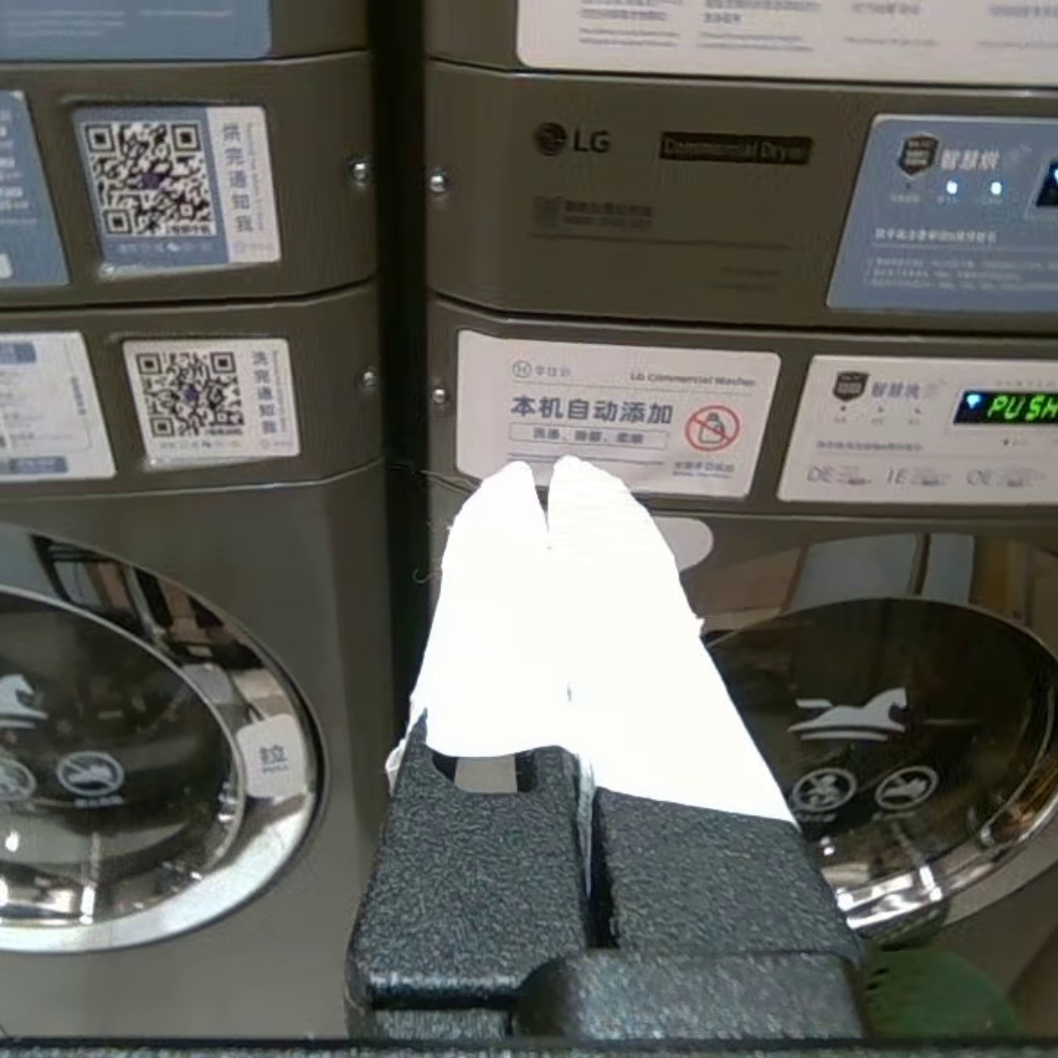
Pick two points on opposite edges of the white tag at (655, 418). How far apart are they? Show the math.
Physical span ≈ 18.8 cm
Opposite edges: (458, 406), (764, 426)
Span in pixels = √((764 − 458)² + (426 − 406)²) = 307 px
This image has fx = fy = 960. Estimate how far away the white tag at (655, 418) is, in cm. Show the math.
Distance from the camera = focal length × physical span ÷ span in pixels = 960 × 18.8 ÷ 307 = 58.8 cm
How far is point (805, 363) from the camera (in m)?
0.556
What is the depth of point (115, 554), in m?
0.668
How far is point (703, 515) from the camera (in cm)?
62.8
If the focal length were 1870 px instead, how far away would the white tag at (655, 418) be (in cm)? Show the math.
Distance from the camera = focal length × physical span ÷ span in pixels = 1870 × 18.8 ÷ 307 = 114.5 cm
